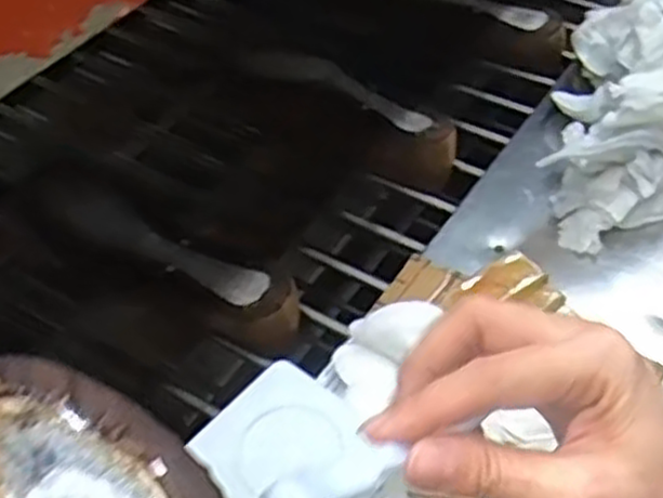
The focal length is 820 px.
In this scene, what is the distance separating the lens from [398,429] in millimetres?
255

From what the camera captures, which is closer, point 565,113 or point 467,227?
point 467,227

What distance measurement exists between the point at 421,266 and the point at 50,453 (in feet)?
1.601

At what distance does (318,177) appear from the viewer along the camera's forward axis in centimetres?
113.8

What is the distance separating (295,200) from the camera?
116.3 cm

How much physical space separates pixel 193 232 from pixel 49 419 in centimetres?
93.5

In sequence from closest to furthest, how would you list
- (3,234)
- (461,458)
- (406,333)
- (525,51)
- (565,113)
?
(461,458) < (406,333) < (565,113) < (525,51) < (3,234)

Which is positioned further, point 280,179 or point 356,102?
point 280,179

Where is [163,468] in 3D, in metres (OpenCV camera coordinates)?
(-0.058, 0.076, 0.289)

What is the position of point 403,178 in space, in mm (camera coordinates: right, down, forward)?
(77, -75, 865)

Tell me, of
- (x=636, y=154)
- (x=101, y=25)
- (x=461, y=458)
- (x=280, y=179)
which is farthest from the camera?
(x=280, y=179)

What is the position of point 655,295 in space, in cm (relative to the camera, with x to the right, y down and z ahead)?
(28.3, 4.0, 70.4)

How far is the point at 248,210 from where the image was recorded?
1.191m

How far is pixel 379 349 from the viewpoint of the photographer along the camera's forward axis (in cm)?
63.1

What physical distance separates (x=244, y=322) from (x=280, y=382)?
7.44 inches

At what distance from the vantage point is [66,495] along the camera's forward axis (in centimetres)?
26.4

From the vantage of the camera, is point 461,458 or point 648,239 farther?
point 648,239

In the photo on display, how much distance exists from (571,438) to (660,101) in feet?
1.642

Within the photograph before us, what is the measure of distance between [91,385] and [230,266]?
42.6cm

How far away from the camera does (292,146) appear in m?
1.135

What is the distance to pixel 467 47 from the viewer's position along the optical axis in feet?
3.472

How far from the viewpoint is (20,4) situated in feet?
1.023
